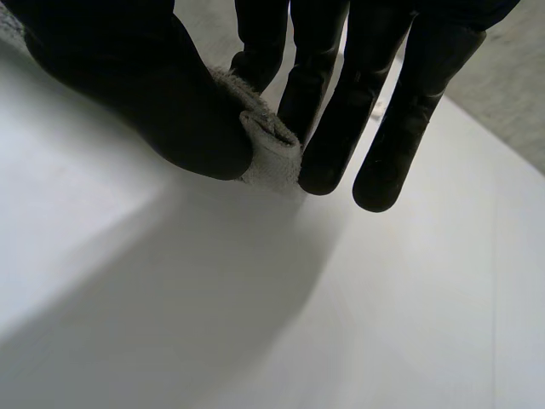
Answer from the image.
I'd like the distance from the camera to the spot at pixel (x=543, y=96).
The spot at pixel (x=543, y=96) sits about 52.7 cm away.

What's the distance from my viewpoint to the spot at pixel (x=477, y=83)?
Approximately 56.2 cm.

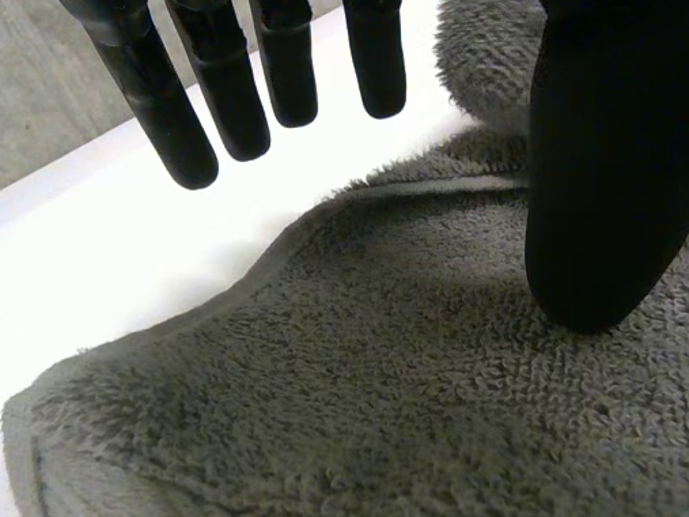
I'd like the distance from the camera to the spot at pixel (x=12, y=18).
The spot at pixel (x=12, y=18) sits about 49.7 cm away.

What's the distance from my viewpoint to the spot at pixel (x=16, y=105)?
Approximately 51.2 cm.

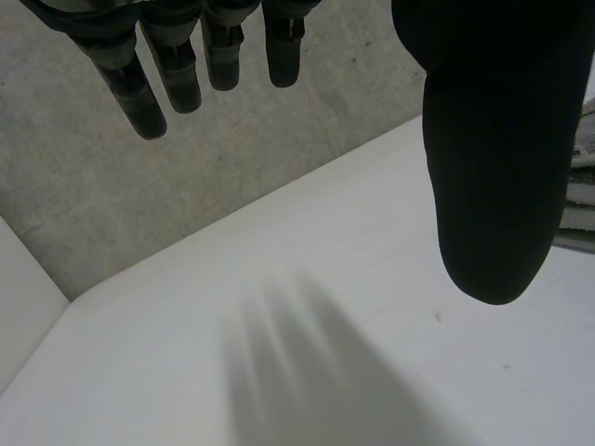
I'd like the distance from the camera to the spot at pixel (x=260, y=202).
The spot at pixel (x=260, y=202) sits about 67.4 cm away.

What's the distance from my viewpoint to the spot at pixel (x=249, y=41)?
Approximately 63.0 cm.

